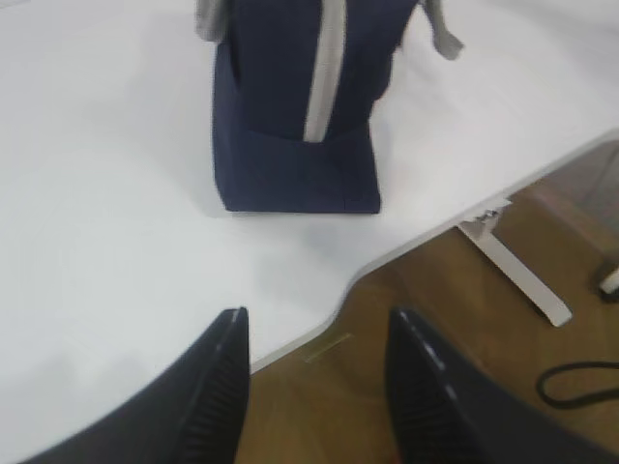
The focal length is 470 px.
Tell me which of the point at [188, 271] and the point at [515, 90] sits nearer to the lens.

the point at [188, 271]

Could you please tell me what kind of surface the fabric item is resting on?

It is resting on a smooth white tabletop.

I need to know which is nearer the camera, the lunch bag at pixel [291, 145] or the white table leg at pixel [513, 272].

the lunch bag

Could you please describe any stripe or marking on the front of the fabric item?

A light grey strip runs down the middle of its dark navy front.

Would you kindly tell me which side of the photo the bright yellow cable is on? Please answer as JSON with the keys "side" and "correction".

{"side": "right", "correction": "The cable is black, not bright yellow."}

